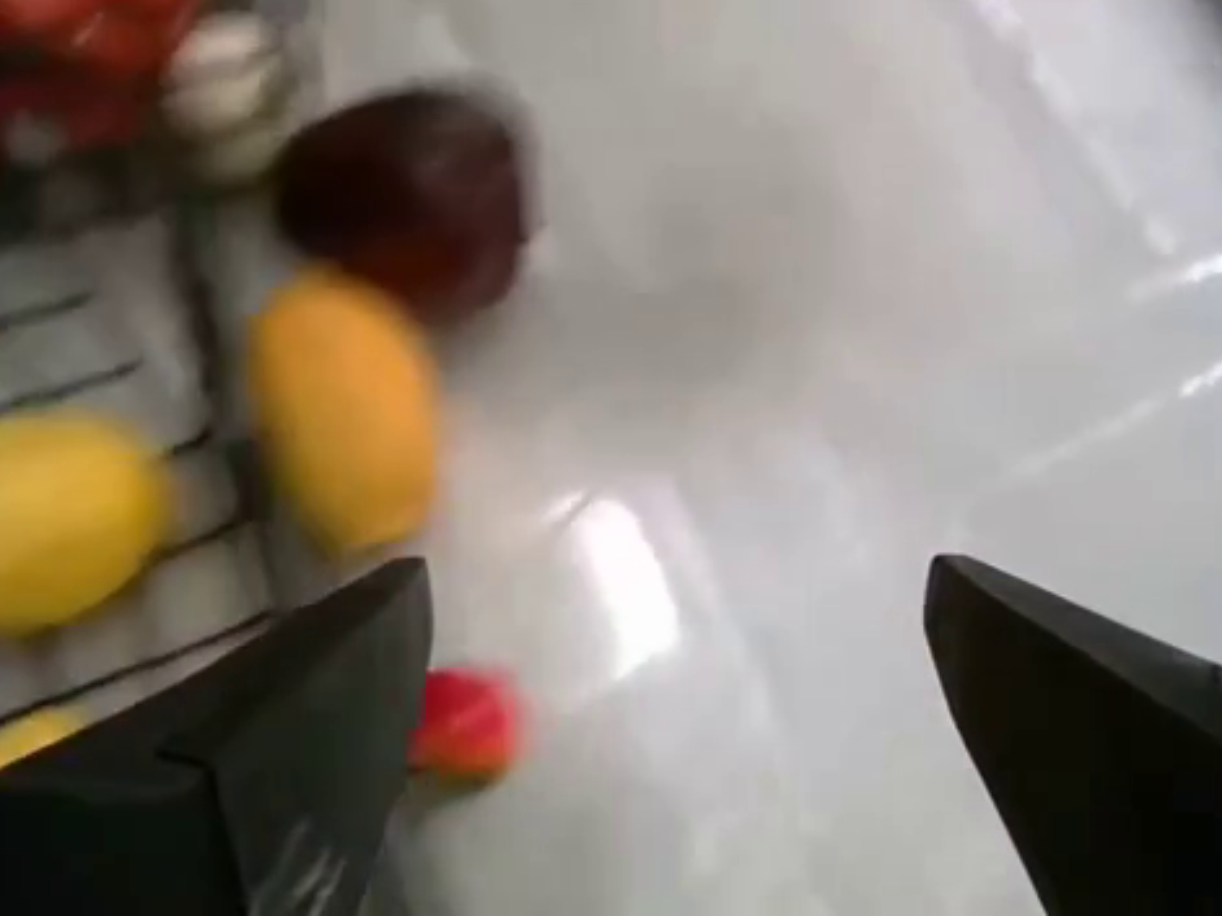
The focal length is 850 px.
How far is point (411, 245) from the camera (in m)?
0.239
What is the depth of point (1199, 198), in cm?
35.5
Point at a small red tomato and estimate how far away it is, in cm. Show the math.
Location: (468, 738)
Edge pixels: (465, 670), (465, 777)
Size in the image = 777 - 670 = 107 px
Real size ~ 2.7 cm
Distance = focal length * real size / size in the image = 850 * 2.7 / 107 = 21.4 cm
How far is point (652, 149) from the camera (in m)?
0.326
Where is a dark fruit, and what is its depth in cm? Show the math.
Location: (398, 175)
Edge pixels: (278, 216), (521, 196)
Size in the image = sqrt((521 - 278)**2 + (216 - 196)**2) = 244 px
Real size ~ 7.2 cm
Distance = focal length * real size / size in the image = 850 * 7.2 / 244 = 25.1 cm
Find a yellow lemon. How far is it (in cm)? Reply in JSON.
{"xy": [6, 525], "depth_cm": 19.7}
